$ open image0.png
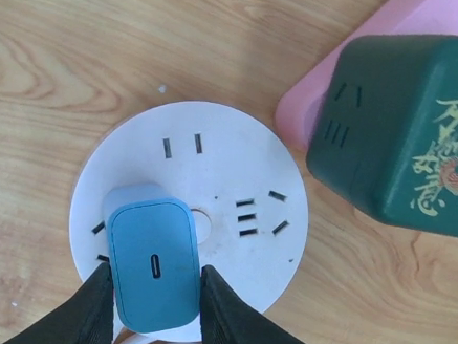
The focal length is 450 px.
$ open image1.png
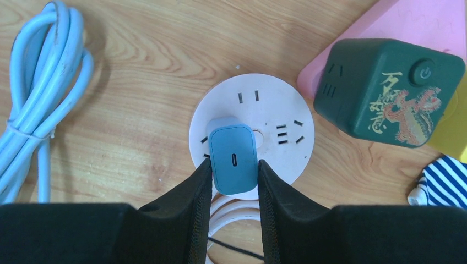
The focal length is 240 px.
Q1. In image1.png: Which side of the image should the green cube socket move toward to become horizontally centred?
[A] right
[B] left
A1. [B] left

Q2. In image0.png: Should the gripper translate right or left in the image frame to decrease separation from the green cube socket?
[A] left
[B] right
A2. [B] right

